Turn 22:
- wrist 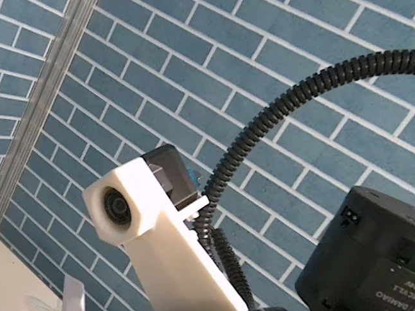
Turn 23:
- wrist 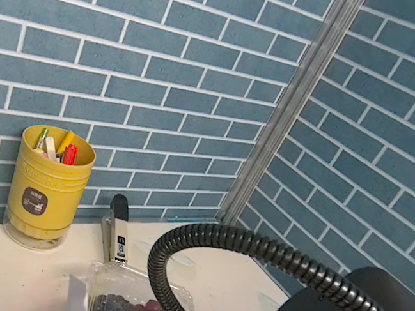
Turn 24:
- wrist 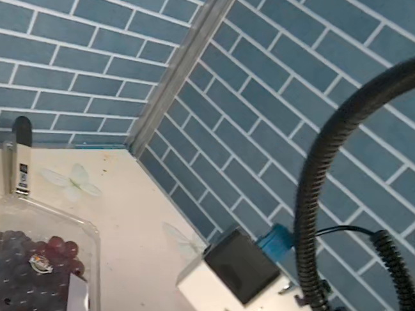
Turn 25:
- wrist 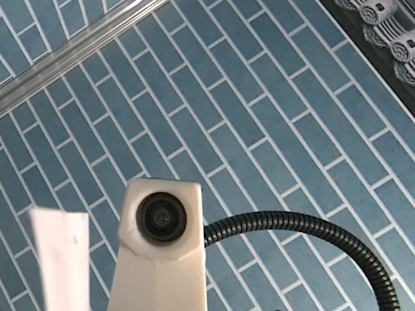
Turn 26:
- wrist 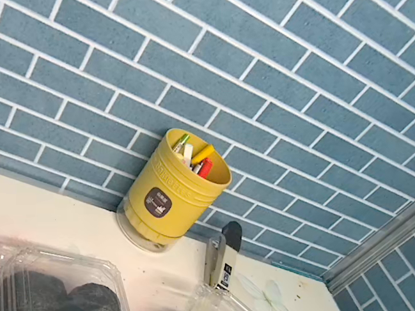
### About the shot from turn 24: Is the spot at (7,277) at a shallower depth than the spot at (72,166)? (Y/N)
Y

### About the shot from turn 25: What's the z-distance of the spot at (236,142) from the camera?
Approx. 82.7 centimeters

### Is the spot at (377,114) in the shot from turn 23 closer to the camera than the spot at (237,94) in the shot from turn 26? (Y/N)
N

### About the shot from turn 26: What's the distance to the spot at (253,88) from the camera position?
Approx. 70.2 centimeters

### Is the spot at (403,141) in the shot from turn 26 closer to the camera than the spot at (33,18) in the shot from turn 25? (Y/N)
N

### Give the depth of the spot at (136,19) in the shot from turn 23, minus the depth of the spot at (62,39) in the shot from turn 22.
-12.9 centimeters

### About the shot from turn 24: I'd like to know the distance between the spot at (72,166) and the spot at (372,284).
Approx. 51.1 centimeters

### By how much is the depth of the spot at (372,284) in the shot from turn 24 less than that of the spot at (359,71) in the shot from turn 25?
14.0 centimeters

